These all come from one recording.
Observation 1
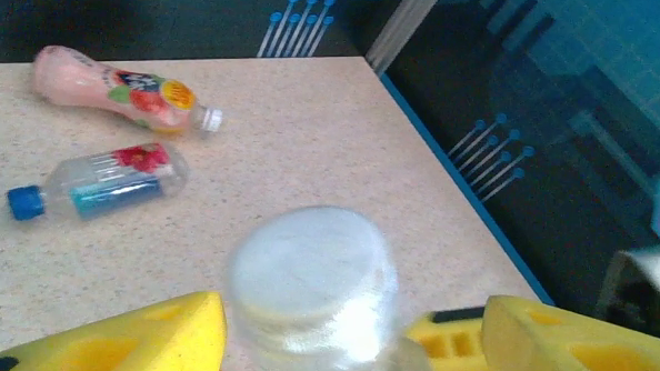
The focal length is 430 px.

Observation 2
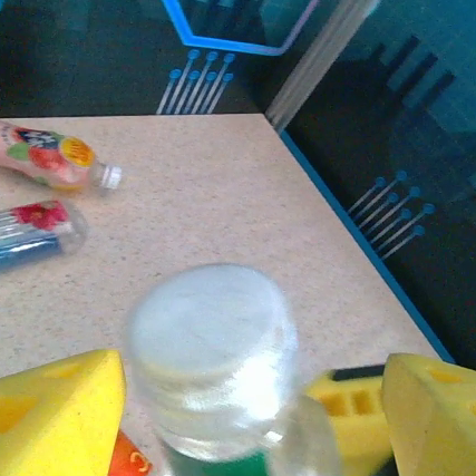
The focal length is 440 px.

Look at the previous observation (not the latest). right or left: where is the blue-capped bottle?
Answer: Left.
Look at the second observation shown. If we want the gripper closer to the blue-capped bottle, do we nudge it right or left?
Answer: Left.
